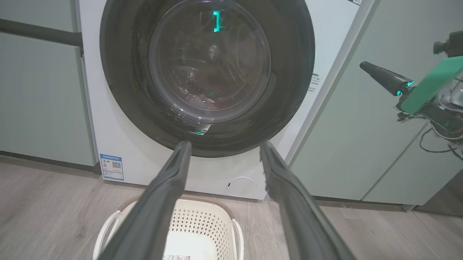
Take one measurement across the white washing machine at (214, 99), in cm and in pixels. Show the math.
Actual size ≈ 60.9 cm
Endpoints: (89, 99), (314, 99)
Apparent size = 314 − 89 = 225 px
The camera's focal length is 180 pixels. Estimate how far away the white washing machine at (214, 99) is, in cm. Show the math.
Distance = focal length × actual size ÷ apparent size = 180 × 60.9 ÷ 225 = 48.7 cm
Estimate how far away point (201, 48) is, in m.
0.443
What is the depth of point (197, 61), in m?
0.461
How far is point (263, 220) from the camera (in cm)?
65.2
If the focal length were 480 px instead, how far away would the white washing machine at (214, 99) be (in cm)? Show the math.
Distance = focal length × actual size ÷ apparent size = 480 × 60.9 ÷ 225 = 129.9 cm
